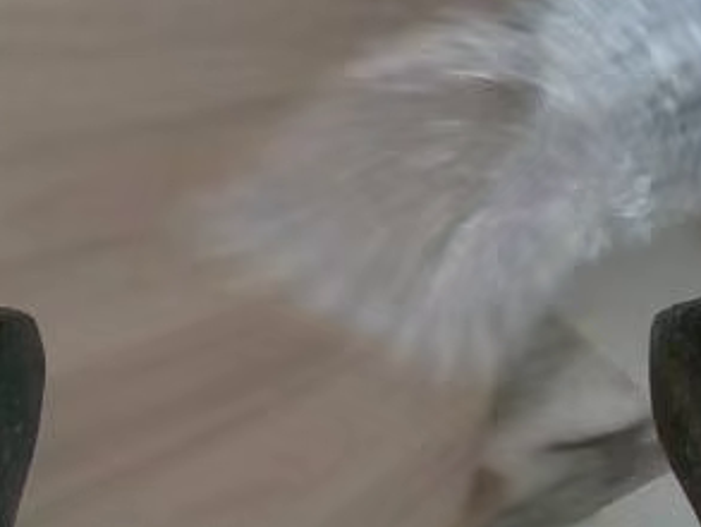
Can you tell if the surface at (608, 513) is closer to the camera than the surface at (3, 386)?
no
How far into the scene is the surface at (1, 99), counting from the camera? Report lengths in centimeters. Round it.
25 centimetres
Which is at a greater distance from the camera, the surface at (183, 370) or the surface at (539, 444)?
the surface at (539, 444)
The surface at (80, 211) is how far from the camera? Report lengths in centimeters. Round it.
29 centimetres
